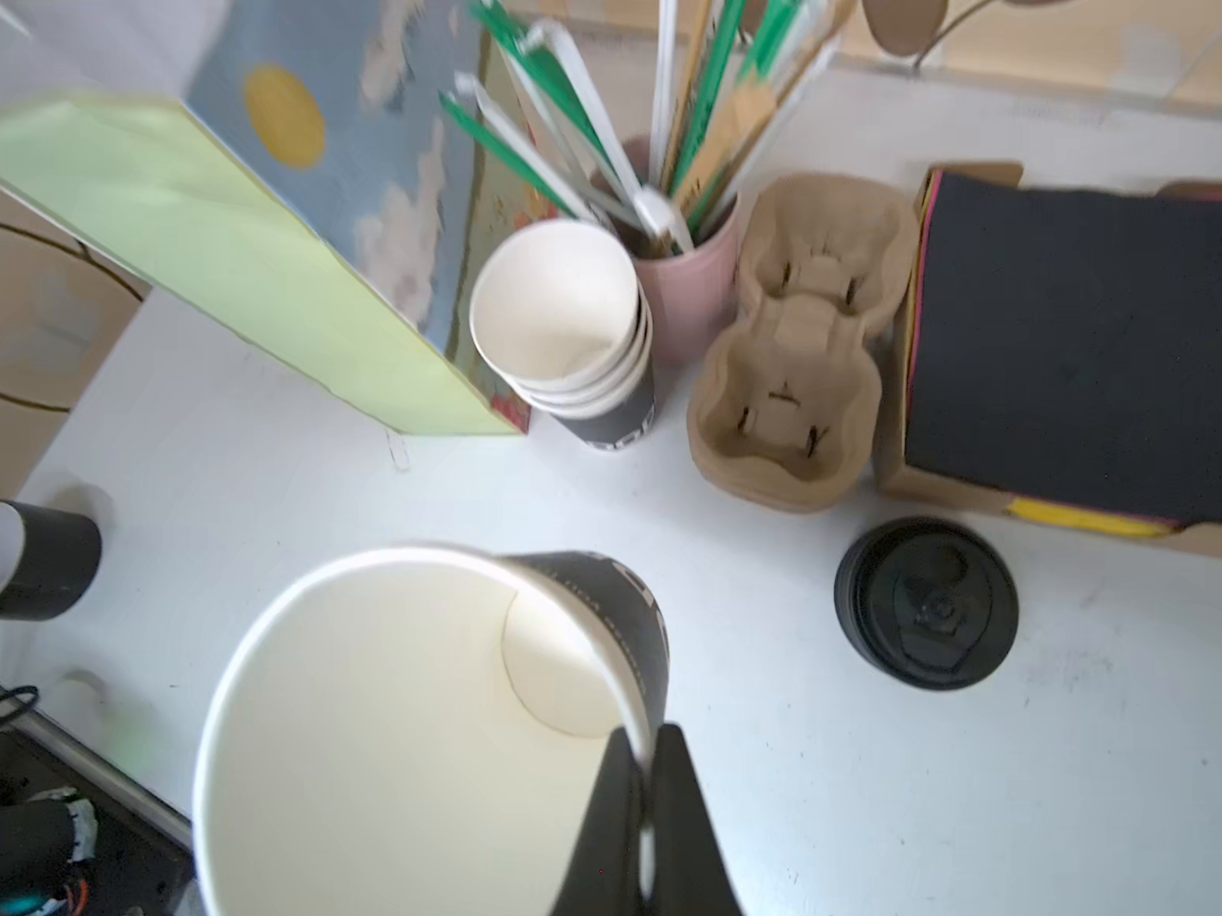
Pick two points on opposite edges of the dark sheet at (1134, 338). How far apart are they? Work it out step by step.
Actual size ≈ 19.4 cm
Opposite edges: (1120, 512), (1147, 197)
Size in the image = sqrt((1147 - 1120)^2 + (512 - 197)^2) = 316 px
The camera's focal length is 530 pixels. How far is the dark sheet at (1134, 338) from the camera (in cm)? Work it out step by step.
Depth = focal length * actual size / size in the image = 530 * 19.4 / 316 = 32.5 cm
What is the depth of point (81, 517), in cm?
44.3
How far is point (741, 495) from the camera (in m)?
0.31
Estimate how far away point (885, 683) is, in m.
0.32
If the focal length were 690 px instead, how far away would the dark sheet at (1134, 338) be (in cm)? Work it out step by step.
Depth = focal length * actual size / size in the image = 690 * 19.4 / 316 = 42.4 cm
